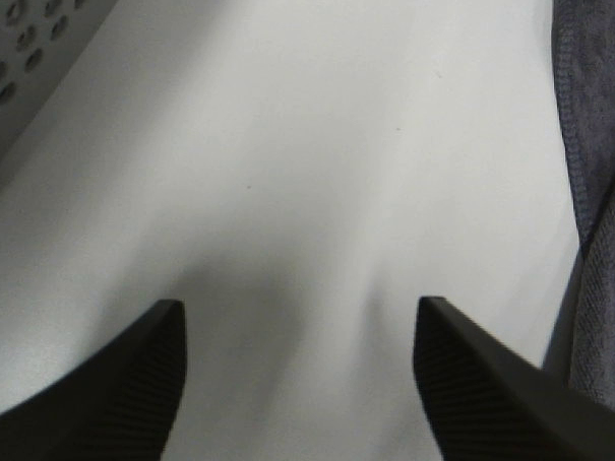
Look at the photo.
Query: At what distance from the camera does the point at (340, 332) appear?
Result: About 16.2cm
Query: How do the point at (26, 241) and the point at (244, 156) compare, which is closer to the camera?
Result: The point at (26, 241)
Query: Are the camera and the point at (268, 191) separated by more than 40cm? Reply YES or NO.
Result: NO
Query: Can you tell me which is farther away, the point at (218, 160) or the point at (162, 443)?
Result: The point at (218, 160)
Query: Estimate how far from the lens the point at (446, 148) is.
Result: About 18.7cm
